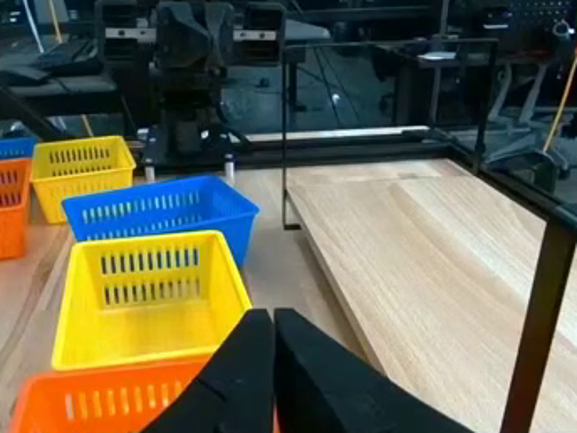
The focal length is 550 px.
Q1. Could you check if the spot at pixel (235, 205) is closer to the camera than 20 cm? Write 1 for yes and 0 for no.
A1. 0

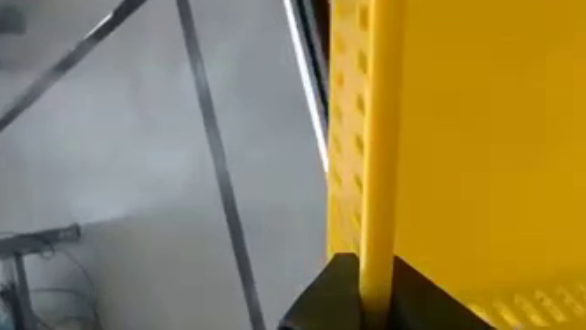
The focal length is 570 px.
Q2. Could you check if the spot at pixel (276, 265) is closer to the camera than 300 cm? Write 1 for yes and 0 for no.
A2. 1

